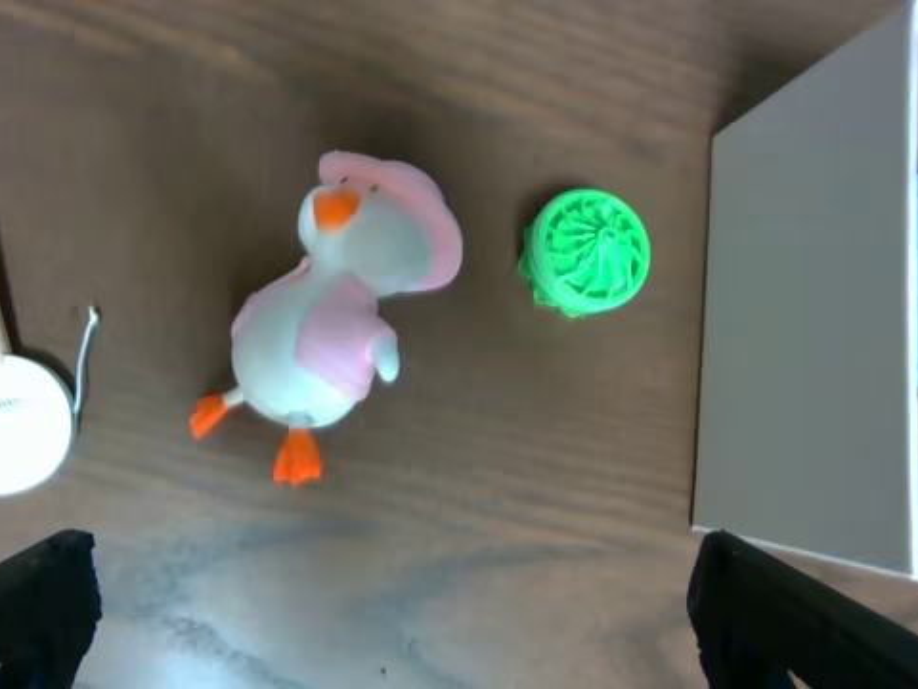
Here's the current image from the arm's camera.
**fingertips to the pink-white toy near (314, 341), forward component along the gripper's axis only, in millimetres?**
117

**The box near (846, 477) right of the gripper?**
Yep

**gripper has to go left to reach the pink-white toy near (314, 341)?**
Yep

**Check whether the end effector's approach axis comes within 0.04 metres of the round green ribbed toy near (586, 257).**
Nope

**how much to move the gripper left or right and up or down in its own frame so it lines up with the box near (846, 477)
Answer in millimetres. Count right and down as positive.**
[149, 53]

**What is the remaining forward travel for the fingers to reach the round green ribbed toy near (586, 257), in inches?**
6.9

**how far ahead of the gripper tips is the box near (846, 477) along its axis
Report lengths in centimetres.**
8.8

